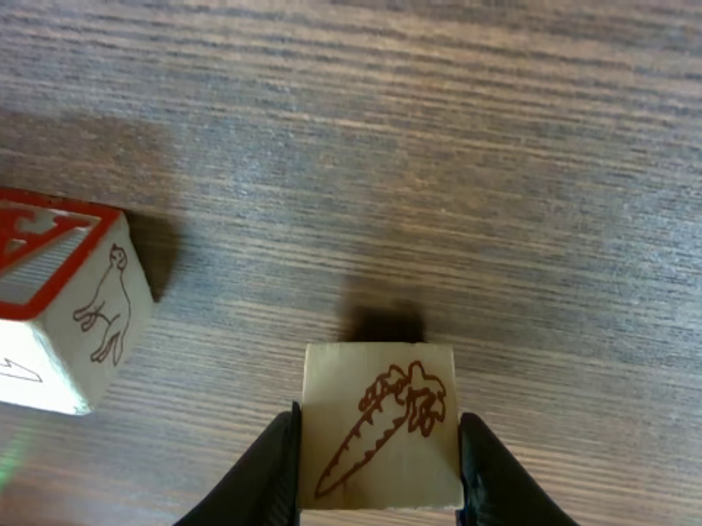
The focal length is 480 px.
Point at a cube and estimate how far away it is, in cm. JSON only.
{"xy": [37, 298], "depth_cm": 7.6}
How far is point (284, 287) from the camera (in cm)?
10.4
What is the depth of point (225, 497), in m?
0.061
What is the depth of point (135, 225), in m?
0.096
